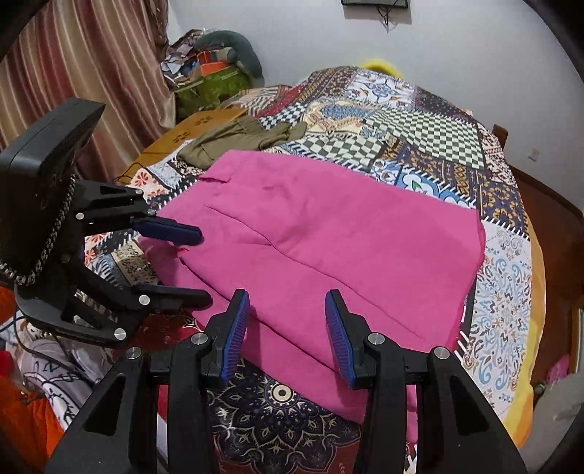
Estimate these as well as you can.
The point at (126, 120) lies at roughly 1.186 m from the camera.
From where the picture was taken, the point at (413, 230) is about 0.199 m away.
Relative to the camera, the point at (362, 164) sits at a depth of 0.308 m.
Comparing the point at (121, 217) and the point at (356, 192), the smaller distance from the camera belongs to the point at (121, 217).
From the viewpoint of this photo, the point at (177, 258) is 0.178 m away.
From the viewpoint of this photo, the point at (155, 109) is 1.330 m away.
Going straight from the point at (177, 258) to the point at (155, 109) covers 1.814 m.
